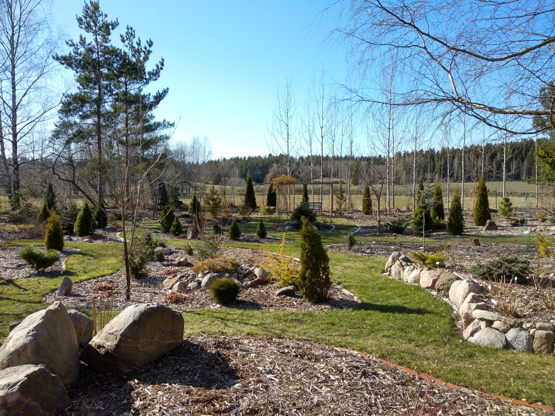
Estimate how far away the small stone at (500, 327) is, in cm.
436.5
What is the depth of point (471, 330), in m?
4.46
